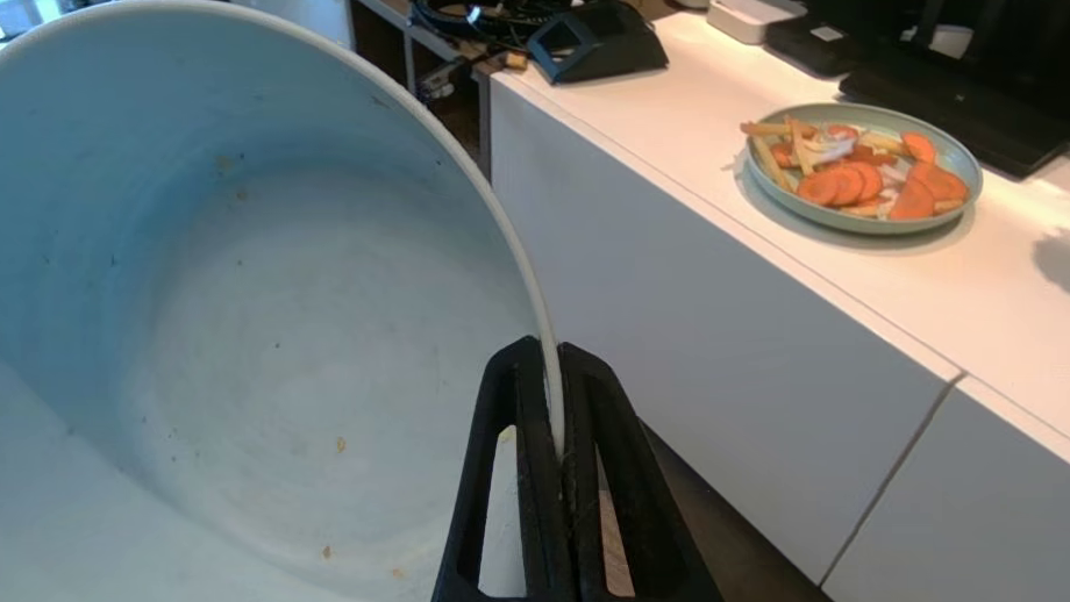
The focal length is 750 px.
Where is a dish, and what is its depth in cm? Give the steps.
Position in the image: (876, 177)
Edge pixels: (747, 161), (981, 177)
Apparent size = √((981 − 747)² + (177 − 161)²) = 235 px
Physical size ≈ 19.8 cm
Depth = focal length × physical size / apparent size = 750 × 19.8 / 235 = 63.2 cm
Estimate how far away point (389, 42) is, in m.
1.140
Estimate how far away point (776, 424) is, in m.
0.691
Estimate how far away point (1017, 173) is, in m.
0.674
